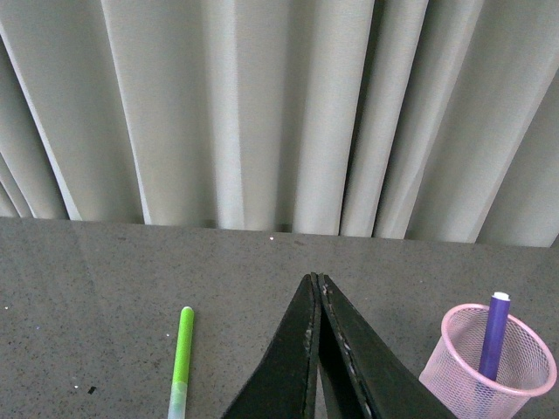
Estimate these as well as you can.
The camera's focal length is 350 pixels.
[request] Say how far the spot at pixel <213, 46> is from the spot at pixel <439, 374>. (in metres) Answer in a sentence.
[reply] From the spot at pixel <213, 46> to the spot at pixel <439, 374> it is 0.448m.
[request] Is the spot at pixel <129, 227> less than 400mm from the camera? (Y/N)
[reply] N
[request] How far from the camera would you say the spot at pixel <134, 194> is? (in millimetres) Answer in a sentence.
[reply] The estimated depth of the spot at pixel <134, 194> from the camera is 595mm.
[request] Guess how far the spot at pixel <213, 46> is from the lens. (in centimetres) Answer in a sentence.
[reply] Looking through the camera, the spot at pixel <213, 46> is about 44.3cm away.
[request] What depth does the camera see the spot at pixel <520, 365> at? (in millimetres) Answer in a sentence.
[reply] The spot at pixel <520, 365> lies at roughly 323mm from the camera.
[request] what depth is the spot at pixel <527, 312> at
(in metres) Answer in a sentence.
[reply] The spot at pixel <527, 312> appears at a camera distance of 0.473m.
